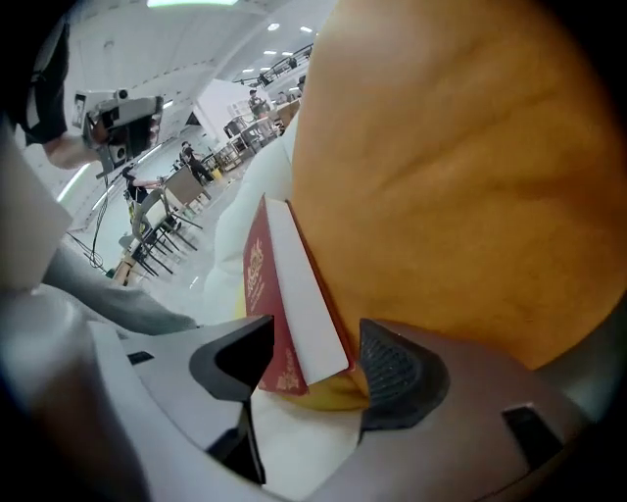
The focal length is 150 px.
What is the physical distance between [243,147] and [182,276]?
4.560 meters

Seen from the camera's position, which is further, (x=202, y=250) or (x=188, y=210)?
(x=188, y=210)

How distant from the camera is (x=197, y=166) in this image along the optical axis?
3784 millimetres

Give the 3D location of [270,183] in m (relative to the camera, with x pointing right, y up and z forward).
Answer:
(-0.106, 0.154, 0.340)

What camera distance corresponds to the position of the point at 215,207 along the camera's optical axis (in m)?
1.860

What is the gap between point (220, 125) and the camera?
3492 millimetres

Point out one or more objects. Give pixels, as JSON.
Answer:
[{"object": "cushion", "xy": [461, 175]}]

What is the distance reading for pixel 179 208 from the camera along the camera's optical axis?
1877 mm

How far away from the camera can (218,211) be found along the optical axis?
1.650 m

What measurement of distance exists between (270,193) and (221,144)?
4824 mm

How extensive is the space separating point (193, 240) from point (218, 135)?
14.182 feet

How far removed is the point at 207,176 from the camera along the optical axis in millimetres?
4068

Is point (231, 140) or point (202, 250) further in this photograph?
point (231, 140)

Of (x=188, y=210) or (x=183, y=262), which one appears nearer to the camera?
(x=183, y=262)

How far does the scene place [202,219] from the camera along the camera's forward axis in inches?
69.91

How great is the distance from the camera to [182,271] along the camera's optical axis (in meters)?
1.071

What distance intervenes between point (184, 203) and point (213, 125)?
11.395ft

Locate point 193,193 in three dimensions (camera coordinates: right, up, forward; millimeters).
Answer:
(-2017, 891, 2005)
